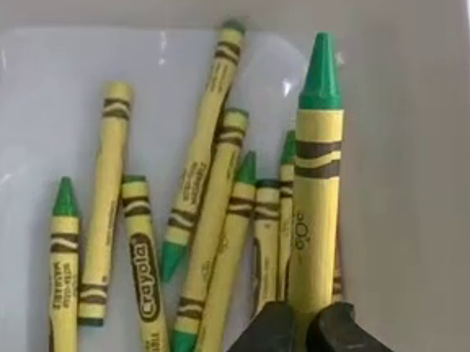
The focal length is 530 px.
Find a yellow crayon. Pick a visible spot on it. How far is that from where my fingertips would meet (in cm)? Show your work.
Where the fingertips would meet: pixel (309, 332), depth ≈ 10.9 cm
Yellow crayon: pixel (93, 287), depth ≈ 17.0 cm
Forward = object depth - fingertip depth = 17.0 - 10.9 = 6.1 cm
Right of the fingertips ≈ -6.3 cm
Down from the fingertips ≈ -0.4 cm
Straight-line distance = √(forward² + right² + down²) = √(6.1² + (-6.3)² + (-0.4)²) = 8.8 cm
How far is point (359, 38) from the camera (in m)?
0.164
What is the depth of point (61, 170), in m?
0.174
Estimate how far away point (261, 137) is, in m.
0.192
